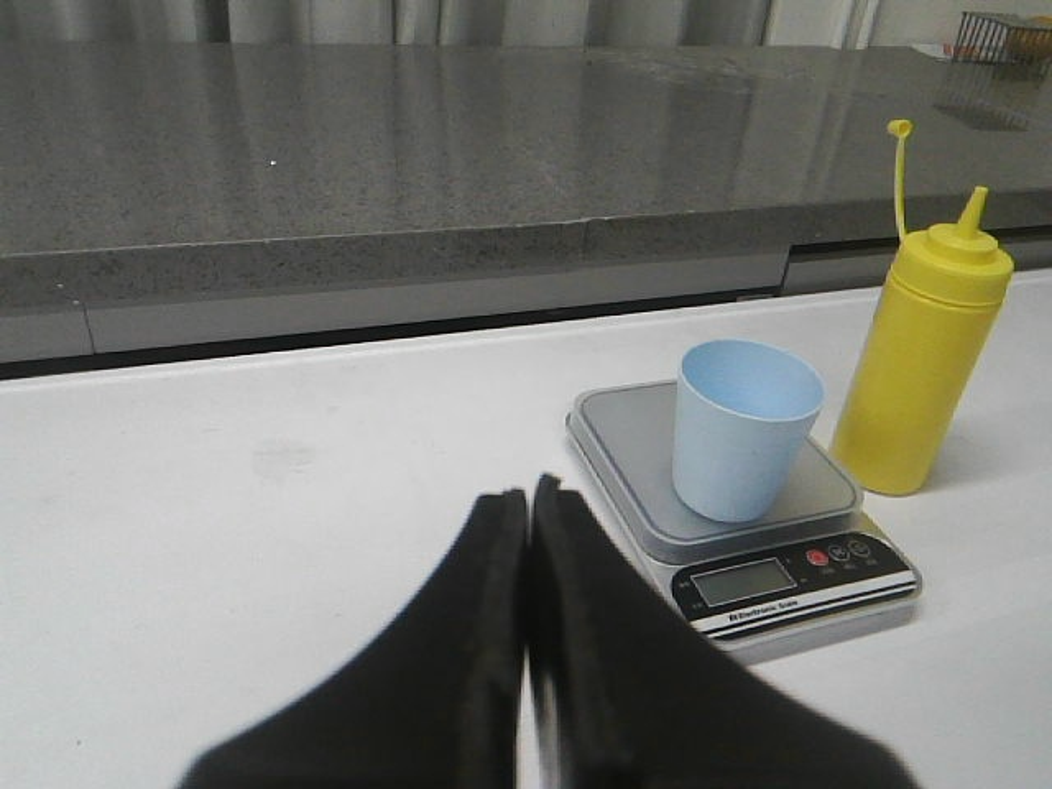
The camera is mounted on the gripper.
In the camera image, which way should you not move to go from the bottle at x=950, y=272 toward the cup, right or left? Right.
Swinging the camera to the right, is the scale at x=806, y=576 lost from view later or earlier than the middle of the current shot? Later.
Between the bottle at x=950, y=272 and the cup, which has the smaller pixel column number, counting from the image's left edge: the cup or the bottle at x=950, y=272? The cup.
